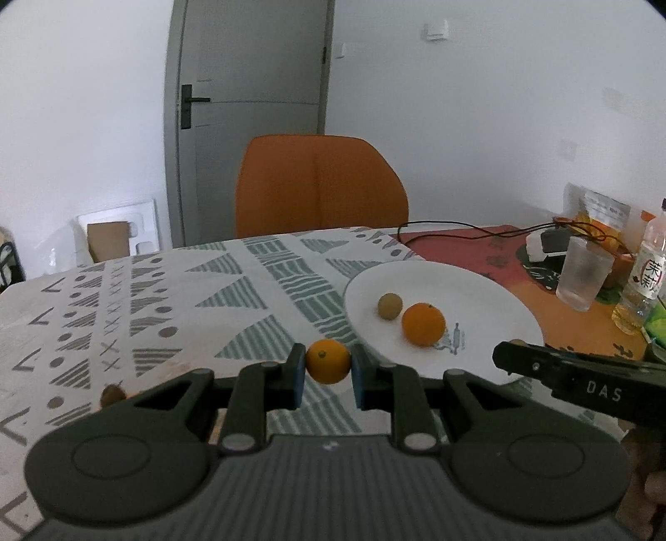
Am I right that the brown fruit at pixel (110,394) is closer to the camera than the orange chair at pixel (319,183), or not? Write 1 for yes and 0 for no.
1
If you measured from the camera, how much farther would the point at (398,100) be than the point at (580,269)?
The difference in camera distance, the point at (398,100) minus the point at (580,269), is 0.731 m.
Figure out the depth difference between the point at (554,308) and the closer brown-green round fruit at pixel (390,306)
Measured from the camera, the point at (554,308) sits behind the brown-green round fruit at pixel (390,306) by 0.067 m.
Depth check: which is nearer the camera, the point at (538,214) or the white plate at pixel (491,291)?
Between the point at (538,214) and the white plate at pixel (491,291), the one that comes first in depth is the white plate at pixel (491,291).
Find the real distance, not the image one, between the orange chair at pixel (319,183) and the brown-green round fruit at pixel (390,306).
The segment joining the orange chair at pixel (319,183) and the brown-green round fruit at pixel (390,306) has a length of 0.562 m.
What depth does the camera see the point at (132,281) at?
Measured from the camera, the point at (132,281) is 0.348 m away.
